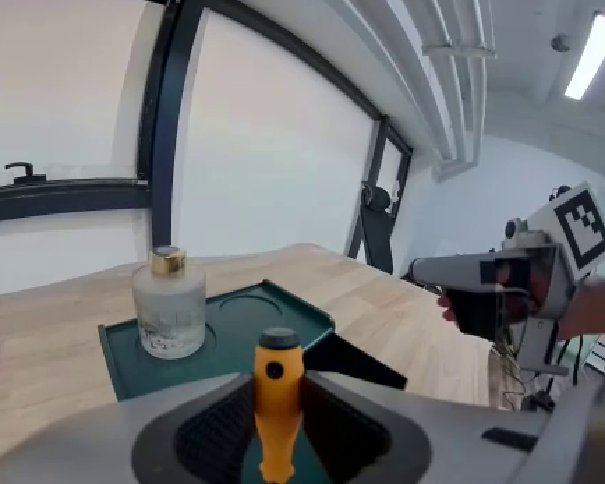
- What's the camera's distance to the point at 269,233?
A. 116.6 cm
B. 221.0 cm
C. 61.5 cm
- A
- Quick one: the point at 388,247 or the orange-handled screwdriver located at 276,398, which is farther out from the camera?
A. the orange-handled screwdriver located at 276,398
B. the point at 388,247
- B
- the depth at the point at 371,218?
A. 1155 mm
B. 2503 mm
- A
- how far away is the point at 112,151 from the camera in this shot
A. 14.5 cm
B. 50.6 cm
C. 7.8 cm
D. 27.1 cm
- B
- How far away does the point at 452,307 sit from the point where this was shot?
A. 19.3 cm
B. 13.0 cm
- A
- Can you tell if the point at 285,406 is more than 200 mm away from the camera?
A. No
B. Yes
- A
